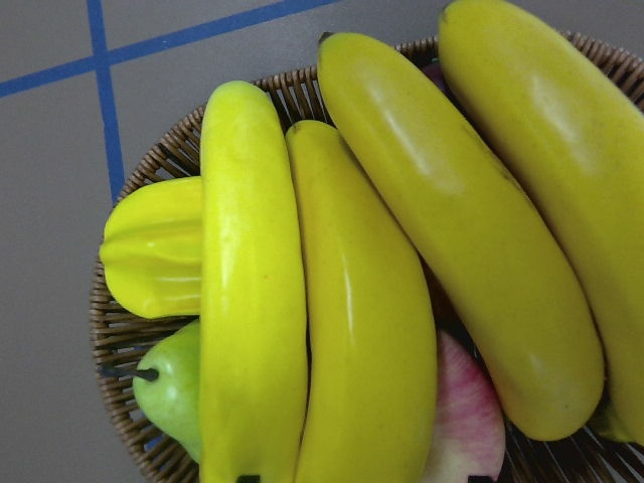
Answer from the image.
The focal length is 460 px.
### Check: the spot at (512, 350) nearer than 0.098 m to camera? Answer yes or no.
no

### How far away from the viewer does the spot at (517, 378) sit (m)? Digits only.
0.151

### If I'm looking through this camera, how far away is the spot at (249, 167) (m)? Digits only.
0.165

### At what distance from the camera does the spot at (25, 59) appear (m)? Digits only.
0.307

